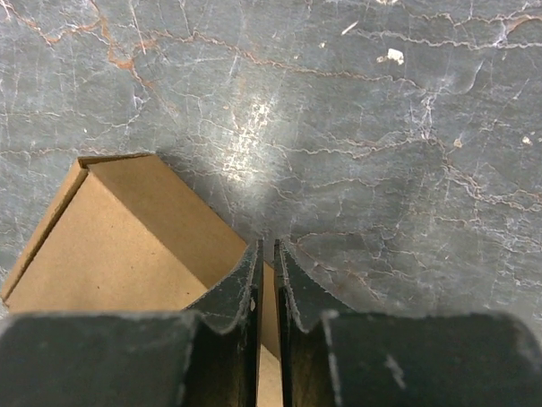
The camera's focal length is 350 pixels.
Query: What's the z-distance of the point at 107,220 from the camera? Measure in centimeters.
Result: Roughly 13.3 cm from the viewpoint.
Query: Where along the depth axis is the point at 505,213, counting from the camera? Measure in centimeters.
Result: That's 14.9 cm.
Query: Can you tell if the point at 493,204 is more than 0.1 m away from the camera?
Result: yes
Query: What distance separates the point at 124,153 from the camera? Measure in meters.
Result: That's 0.195 m.
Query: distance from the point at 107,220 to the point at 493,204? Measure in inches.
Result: Best guess: 6.3 in.
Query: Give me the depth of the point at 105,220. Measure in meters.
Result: It's about 0.133 m away.
